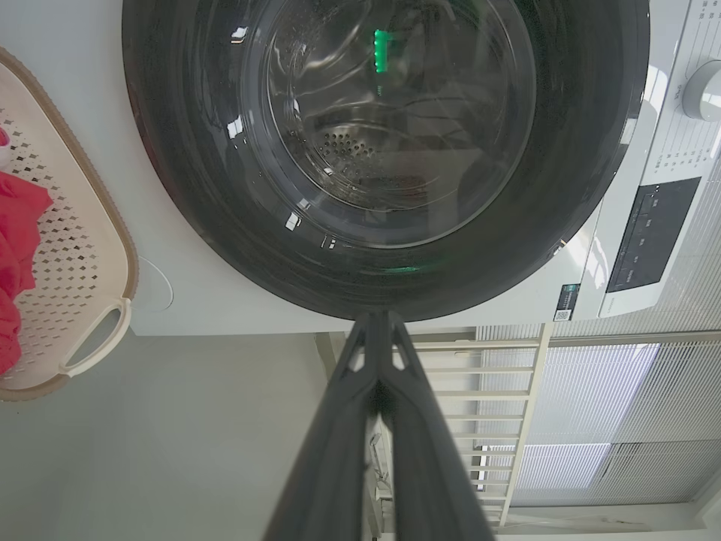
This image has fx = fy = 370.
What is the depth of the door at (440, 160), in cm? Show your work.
Physical size ≈ 45.8 cm
Endpoints: (152, 160), (619, 160)
Size in pixels = 619 - 152 = 467 px
Depth = focal length * physical size / size in pixels = 370 * 45.8 / 467 = 36.3 cm
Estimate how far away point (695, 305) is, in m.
1.39
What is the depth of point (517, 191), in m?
0.39
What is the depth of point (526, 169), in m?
0.38
